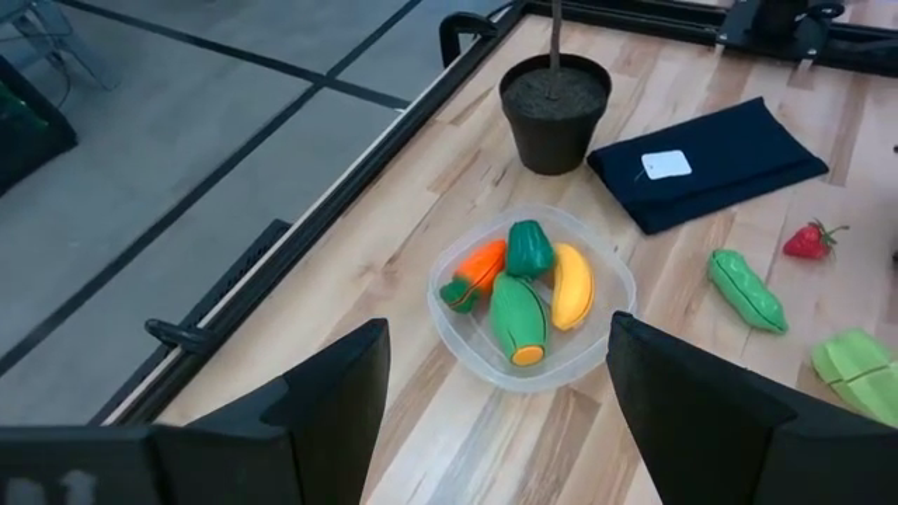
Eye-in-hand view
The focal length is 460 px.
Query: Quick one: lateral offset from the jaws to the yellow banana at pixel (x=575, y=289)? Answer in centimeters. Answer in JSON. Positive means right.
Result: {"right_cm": 10.2}
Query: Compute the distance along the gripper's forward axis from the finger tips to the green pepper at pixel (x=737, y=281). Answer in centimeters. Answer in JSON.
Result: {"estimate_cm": 28.8}
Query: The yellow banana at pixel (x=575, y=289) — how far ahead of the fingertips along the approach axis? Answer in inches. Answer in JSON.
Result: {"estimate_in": 11.4}
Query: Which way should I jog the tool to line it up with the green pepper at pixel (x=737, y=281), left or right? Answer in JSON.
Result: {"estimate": "right"}
